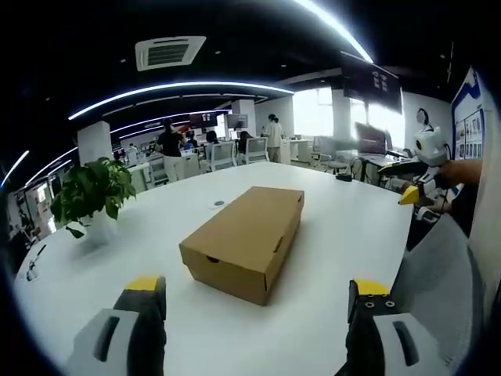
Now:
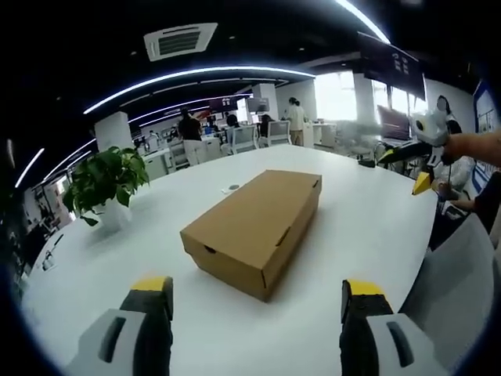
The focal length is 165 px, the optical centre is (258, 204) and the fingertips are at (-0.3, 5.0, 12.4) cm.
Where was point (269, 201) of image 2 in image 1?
[260, 216]
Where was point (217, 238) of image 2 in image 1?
[217, 249]
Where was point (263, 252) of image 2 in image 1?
[263, 258]
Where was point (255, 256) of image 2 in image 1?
[257, 262]
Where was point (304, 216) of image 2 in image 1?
[292, 227]
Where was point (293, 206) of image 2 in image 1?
[283, 218]
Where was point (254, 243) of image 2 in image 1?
[254, 251]
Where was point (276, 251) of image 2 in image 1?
[274, 257]
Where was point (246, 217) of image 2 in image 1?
[242, 230]
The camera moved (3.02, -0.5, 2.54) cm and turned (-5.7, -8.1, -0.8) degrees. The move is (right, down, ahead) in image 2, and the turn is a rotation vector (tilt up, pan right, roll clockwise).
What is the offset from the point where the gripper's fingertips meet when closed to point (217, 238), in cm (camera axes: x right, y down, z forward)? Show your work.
In image 1: (217, 249)
Lens distortion: small
Corrected for the turn = (217, 249) rotated by (5.7, 8.1, 0.8) degrees = (241, 230)
Disparity in x = 241 − 217 = 24 px
Pixels from centre = 241 − 258 = -17 px
Depth = (focal length × move right − pixels from centre × move ahead) ÷ disparity = (165 × 3.02 − (-17) × 2.54) ÷ 24 = (498.3 − (-43.18)) ÷ 24 = 541.48 ÷ 24 = 22.6 cm
Right of the camera ≈ -5.8 cm
Down from the camera ≈ 4.8 cm
From the fingertips = (right, down, depth) − fingertips = (-5.8, 4.8, 22.6) − (-0.3, 5.0, 12.4) = (-5.5, -0.2, 10.2) cm
Would the fingertips close on that exact spot? no
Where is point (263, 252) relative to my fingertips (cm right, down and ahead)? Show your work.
In image 1: (263, 258)
Lens distortion: small
Corrected for the turn = (263, 258) rotated by (5.7, 8.1, 0.8) degrees = (286, 241)
Disparity in x = 286 − 263 = 23 px
Pixels from centre = 286 − 258 = 28 px
Depth = (focal length × move right − pixels from centre × move ahead) ÷ disparity = (165 × 3.02 − 28 × 2.54) ÷ 23 = (498.3 − 71.12) ÷ 23 = 427.18 ÷ 23 = 18.6 cm
Right of the camera ≈ 0.6 cm
Down from the camera ≈ 5.6 cm
From the fingertips = (right, down, depth) − fingertips = (0.6, 5.6, 18.6) − (-0.3, 5.0, 12.4) = (0.9, 0.6, 6.2) cm
Would the fingertips close on that exact spot? no
